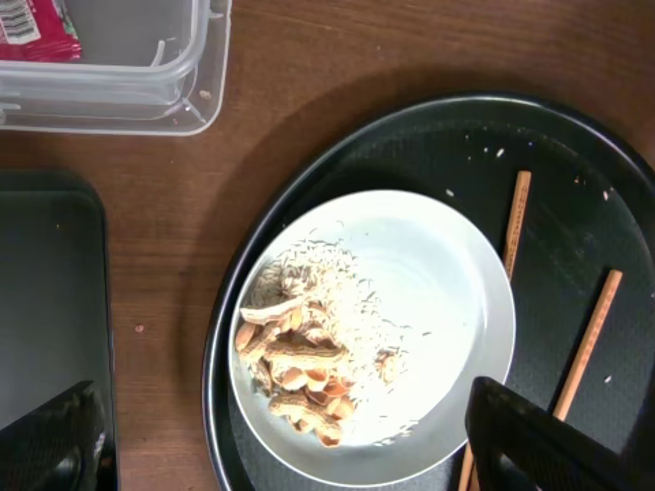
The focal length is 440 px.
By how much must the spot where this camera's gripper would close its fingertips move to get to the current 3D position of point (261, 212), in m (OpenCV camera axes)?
(-0.029, -0.053, 0.158)

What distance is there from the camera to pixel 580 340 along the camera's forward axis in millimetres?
344

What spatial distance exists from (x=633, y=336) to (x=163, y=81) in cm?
37.8

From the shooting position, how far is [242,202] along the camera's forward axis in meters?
0.27

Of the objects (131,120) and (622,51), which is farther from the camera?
(622,51)

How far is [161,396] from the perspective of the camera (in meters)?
0.26

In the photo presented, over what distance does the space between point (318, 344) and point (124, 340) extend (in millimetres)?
115

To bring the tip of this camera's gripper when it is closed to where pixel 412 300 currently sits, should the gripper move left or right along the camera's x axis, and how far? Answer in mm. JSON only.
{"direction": "right", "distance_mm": 65}

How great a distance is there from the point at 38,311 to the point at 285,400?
0.15 metres

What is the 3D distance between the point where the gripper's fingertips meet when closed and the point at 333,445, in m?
0.21

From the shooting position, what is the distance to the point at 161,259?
0.26m

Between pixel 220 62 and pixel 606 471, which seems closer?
pixel 606 471

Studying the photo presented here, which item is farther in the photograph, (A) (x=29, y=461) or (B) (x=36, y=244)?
(B) (x=36, y=244)

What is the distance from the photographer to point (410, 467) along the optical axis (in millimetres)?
309

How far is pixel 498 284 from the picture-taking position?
0.982ft

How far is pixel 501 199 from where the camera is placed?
0.31 metres

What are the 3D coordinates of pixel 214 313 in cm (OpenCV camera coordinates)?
(-6.4, 3.8, 24.5)

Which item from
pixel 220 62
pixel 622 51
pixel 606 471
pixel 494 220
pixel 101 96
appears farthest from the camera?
pixel 622 51

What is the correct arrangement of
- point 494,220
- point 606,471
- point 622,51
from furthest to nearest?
point 622,51 > point 494,220 > point 606,471

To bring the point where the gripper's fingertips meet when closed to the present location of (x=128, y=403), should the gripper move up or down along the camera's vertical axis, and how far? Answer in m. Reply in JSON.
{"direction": "down", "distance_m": 0.061}

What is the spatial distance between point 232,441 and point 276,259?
11.8 cm

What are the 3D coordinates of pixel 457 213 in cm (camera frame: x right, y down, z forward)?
(7.8, -1.9, 27.7)

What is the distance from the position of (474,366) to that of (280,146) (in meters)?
0.20

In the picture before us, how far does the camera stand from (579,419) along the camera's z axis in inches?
13.81

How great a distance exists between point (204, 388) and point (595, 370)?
29.1cm

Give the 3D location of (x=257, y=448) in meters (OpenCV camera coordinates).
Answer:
(-0.045, 0.129, 0.279)

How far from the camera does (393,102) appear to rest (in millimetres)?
289
